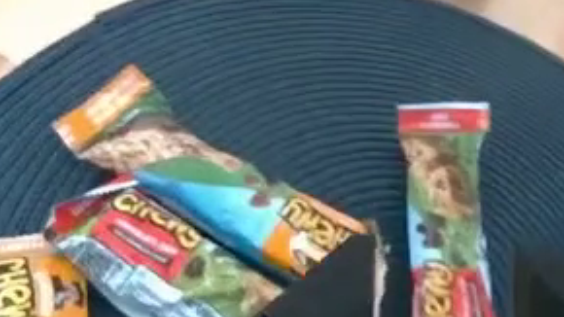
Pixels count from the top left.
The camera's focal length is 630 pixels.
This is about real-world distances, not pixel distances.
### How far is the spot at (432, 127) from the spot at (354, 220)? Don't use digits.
three inches

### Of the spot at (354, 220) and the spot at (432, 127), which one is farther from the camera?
the spot at (432, 127)

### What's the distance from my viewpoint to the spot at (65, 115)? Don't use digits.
ten inches

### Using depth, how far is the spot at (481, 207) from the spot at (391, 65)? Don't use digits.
four inches

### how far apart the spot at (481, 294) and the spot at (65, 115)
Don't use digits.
seven inches

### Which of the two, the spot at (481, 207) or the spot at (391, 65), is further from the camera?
the spot at (391, 65)

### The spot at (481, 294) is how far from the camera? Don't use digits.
nine inches

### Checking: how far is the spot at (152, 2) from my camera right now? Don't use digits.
thirteen inches

